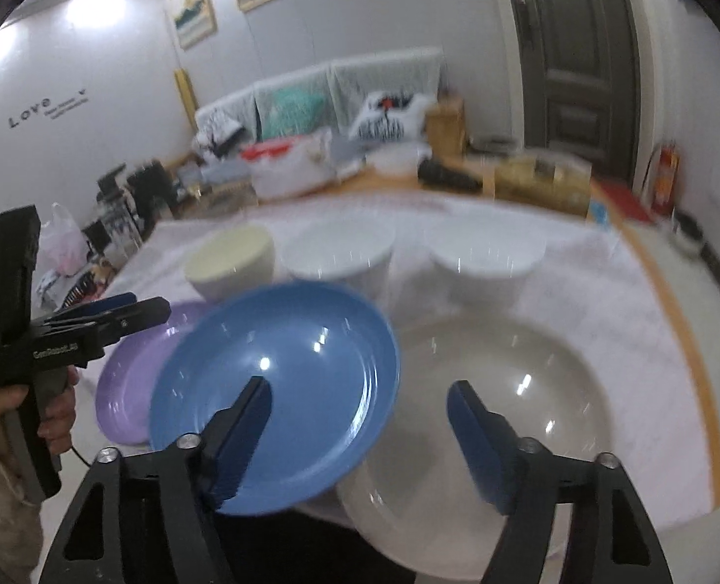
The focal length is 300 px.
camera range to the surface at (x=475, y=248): 0.3 meters
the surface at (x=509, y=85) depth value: 1.3 meters
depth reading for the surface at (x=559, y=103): 1.3 meters
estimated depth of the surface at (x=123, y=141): 1.4 meters
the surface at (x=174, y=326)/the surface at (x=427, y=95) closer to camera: the surface at (x=174, y=326)
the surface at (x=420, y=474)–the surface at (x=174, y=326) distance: 0.3 meters
